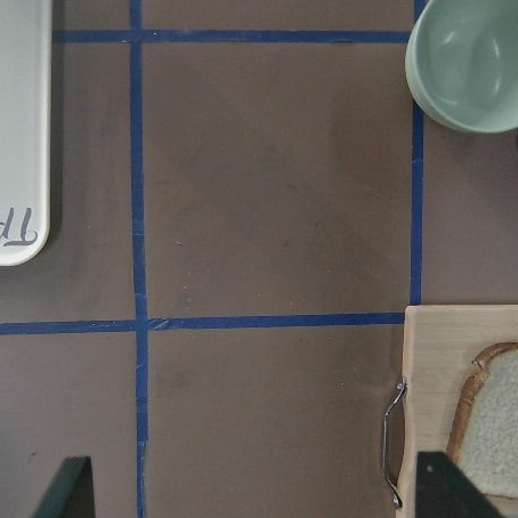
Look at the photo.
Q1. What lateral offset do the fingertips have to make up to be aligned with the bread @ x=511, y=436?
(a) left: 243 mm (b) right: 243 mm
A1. (b)

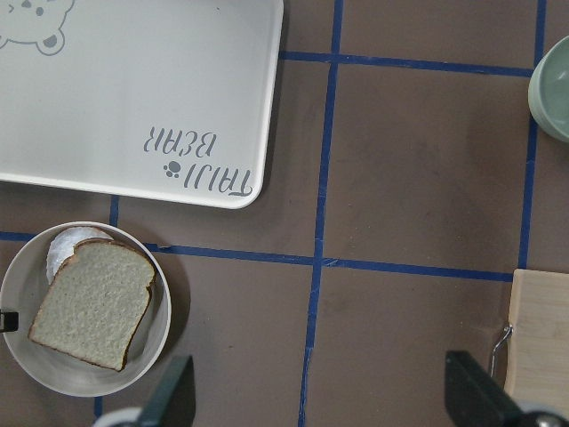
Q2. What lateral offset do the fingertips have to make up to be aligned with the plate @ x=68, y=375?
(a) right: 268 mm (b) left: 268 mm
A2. (b)

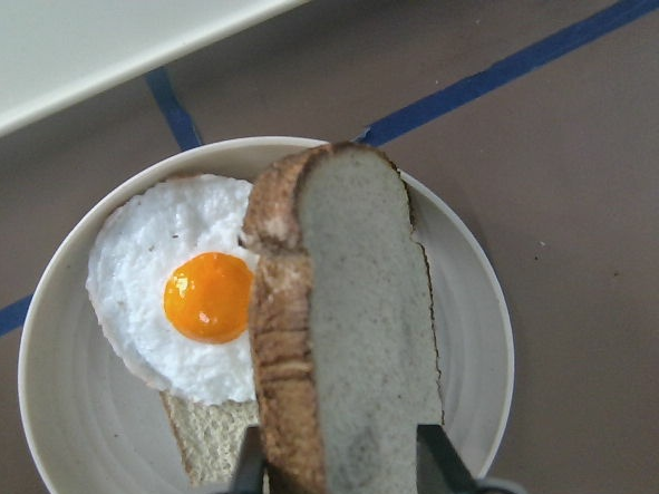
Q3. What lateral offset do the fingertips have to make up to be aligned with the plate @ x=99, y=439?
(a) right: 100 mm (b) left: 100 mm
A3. (b)

